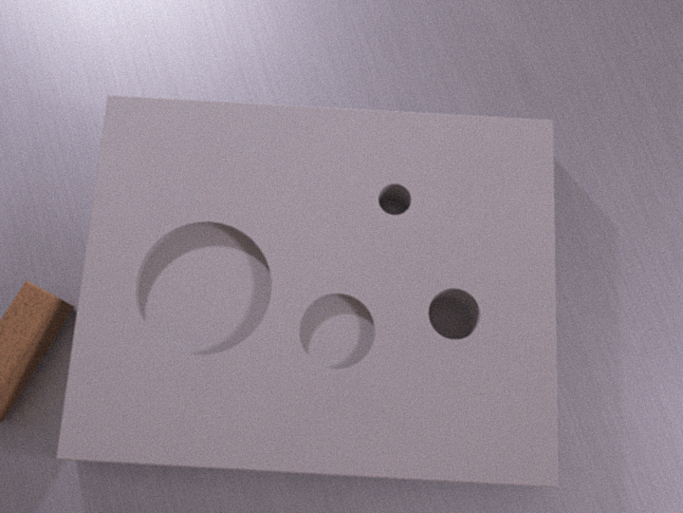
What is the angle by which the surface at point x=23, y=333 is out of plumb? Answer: Roughly 90°
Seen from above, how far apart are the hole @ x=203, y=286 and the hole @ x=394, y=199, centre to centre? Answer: Roughly 0.083 m
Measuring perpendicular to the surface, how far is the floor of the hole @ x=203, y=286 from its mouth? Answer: Roughly 0.004 m
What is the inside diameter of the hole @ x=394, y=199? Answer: Roughly 0.013 m
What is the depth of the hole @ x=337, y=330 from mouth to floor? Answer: Roughly 0.004 m
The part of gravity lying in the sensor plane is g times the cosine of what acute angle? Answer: Roughly 76°
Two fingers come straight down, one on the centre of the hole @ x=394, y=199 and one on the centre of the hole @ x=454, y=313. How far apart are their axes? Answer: Roughly 0.052 m
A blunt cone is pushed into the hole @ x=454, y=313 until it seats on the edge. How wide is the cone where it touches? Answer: Roughly 0.020 m
